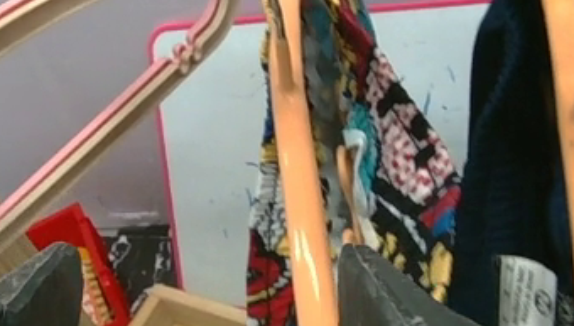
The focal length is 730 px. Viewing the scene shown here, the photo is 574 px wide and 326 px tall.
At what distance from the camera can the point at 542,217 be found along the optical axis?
1.024ft

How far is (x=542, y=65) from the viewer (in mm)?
285

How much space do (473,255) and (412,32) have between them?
35.7 centimetres

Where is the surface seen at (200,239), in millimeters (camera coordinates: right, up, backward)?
(-92, -79, -761)

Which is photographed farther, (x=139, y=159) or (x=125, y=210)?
(x=125, y=210)

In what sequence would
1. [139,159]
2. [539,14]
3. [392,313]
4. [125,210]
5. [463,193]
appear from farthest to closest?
[125,210]
[139,159]
[463,193]
[539,14]
[392,313]

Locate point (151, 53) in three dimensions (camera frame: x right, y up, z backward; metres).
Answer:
(-0.138, 0.111, -0.734)

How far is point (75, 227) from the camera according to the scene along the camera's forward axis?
2.764 ft

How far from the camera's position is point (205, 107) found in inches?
28.44

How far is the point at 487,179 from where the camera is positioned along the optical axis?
1.024ft

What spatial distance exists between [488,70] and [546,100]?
0.163 ft

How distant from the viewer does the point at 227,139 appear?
2.375ft

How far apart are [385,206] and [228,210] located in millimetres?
444

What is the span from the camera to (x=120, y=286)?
0.844 metres

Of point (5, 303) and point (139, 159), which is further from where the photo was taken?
point (139, 159)

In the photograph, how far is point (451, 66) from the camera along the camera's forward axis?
0.633 m

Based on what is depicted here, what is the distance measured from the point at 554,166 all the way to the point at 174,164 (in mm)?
519

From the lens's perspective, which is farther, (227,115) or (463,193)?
(227,115)

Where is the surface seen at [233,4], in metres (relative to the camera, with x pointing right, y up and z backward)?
(-0.038, 0.110, -0.509)

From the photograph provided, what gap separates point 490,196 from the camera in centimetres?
31.5

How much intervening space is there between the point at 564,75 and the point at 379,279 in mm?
133

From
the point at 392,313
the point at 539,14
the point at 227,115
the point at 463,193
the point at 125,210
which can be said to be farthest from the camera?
the point at 125,210

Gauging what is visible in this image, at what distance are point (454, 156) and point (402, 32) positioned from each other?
0.383ft
